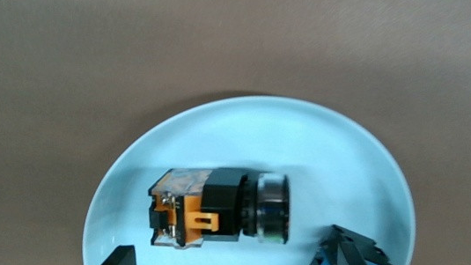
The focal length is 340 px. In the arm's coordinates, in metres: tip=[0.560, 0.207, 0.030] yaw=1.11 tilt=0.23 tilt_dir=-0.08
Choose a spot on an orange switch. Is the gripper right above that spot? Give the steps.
Orange switch: pixel (217, 206)
Spot straight below the gripper: (238, 244)
Offset right in the image ~ -0.009 m
Offset up in the image ~ 0.023 m
Image right, in the arm's axes = (cos(yaw), sin(yaw)) = (cos(1.11), sin(1.11)) = (0.445, 0.896)
Image up, in the arm's axes = (-sin(yaw), cos(yaw)) = (-0.896, 0.445)
Move = offset right * image right + offset up * image up = -0.009 * (0.445, 0.896) + 0.023 * (-0.896, 0.445) = (-0.025, 0.002) m
Target = tip + move = (0.560, 0.207) + (-0.025, 0.002) = (0.535, 0.209) m
Length of the move = sqrt((-0.025)**2 + 0.002**2) = 0.025 m
Lined up (within 0.02 m)? 0.025 >= 0.02, so no
